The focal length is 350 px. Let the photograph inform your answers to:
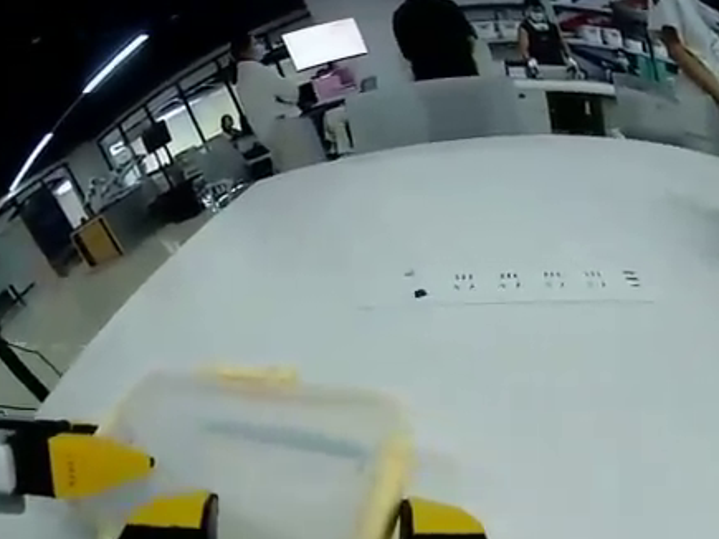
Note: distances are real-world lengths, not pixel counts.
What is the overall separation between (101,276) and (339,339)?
463.4 cm

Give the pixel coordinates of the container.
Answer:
[258, 478]

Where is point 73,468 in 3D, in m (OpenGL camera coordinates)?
(-0.115, -0.078, -0.088)

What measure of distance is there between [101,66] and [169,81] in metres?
1.246

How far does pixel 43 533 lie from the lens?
143 millimetres

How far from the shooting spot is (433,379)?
0.746 feet

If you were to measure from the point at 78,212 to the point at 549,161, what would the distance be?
629.8cm

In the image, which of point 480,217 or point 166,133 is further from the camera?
point 166,133

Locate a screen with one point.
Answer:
(324,43)

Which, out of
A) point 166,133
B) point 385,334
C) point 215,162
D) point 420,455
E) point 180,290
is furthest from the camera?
point 166,133

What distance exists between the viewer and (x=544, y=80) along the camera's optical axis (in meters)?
2.250

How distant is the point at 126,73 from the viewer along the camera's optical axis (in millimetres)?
3659

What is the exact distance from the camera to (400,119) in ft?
2.694

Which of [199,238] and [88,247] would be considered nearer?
[199,238]

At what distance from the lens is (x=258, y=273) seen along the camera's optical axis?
17.34 inches

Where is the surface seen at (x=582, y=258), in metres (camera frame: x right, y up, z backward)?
(0.223, 0.021, -0.296)

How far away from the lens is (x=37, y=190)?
3762 millimetres

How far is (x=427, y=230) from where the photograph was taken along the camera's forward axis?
0.416 metres

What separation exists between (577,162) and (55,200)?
254.00 inches
